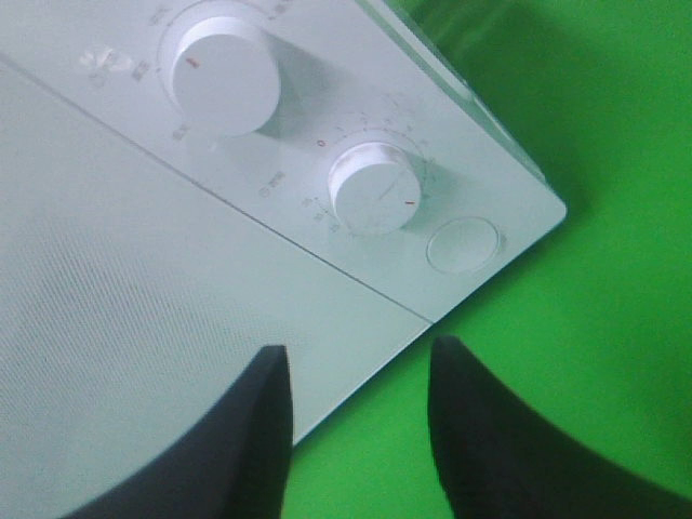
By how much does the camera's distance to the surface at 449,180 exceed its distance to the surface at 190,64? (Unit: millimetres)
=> 57
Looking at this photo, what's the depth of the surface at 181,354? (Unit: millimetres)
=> 284
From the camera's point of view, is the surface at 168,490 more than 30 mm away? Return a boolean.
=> true
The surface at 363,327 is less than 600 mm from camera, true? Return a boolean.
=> true
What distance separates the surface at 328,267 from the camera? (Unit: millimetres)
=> 260
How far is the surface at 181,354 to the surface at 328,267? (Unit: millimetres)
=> 93
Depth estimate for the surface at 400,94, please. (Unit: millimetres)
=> 211
